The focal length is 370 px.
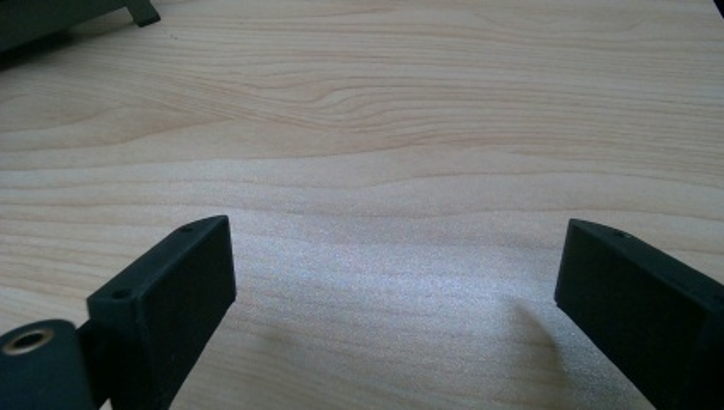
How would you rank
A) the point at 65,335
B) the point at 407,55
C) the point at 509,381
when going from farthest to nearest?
the point at 407,55 → the point at 509,381 → the point at 65,335

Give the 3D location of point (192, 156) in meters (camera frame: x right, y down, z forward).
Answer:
(-0.048, -0.014, 0.104)

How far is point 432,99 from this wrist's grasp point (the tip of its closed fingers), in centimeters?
4.1

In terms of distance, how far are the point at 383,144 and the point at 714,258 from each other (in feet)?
0.266

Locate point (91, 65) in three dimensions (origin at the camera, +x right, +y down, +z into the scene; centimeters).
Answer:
(-9.6, -4.9, 13.1)

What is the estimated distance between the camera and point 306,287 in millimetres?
81

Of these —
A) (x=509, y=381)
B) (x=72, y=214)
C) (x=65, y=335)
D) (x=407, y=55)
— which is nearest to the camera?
(x=65, y=335)

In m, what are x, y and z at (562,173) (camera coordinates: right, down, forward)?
(0.053, -0.008, 0.097)

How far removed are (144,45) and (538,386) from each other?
0.532ft

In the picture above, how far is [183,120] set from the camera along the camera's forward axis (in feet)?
0.370

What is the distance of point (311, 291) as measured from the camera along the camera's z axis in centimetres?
8.0

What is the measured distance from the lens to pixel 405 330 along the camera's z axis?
75mm

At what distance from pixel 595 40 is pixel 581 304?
0.366ft

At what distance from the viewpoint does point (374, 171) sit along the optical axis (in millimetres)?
99

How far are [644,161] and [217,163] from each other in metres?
0.115

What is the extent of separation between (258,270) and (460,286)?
1.76 inches

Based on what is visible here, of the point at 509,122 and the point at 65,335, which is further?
the point at 509,122

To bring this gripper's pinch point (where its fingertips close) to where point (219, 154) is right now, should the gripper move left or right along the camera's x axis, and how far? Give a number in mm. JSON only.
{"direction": "left", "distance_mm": 49}

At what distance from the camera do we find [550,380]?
0.226 ft

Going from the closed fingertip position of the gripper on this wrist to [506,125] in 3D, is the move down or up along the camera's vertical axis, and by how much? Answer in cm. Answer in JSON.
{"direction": "up", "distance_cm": 3.0}

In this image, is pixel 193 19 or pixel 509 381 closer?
pixel 509 381

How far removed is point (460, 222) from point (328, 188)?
0.111 ft

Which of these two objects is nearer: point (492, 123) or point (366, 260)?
point (366, 260)

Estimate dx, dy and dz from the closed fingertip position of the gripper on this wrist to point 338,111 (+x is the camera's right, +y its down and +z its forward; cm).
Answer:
(-1.6, -3.5, 0.0)

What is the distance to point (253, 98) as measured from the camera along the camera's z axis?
0.118m

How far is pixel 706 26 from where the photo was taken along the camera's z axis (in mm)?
133

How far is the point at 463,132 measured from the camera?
10.6 cm
